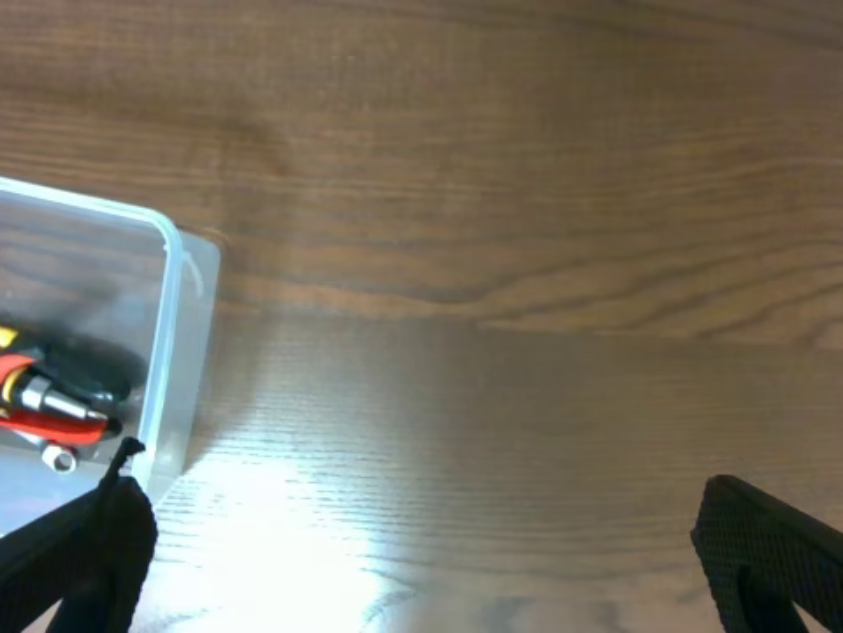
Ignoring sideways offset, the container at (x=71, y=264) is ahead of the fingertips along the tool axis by 11 in.
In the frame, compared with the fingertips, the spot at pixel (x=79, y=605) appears lower.
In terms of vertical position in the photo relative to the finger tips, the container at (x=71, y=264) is further up.
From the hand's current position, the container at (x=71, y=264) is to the left.
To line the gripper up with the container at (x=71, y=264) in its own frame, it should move 9 in left and 2 in down.
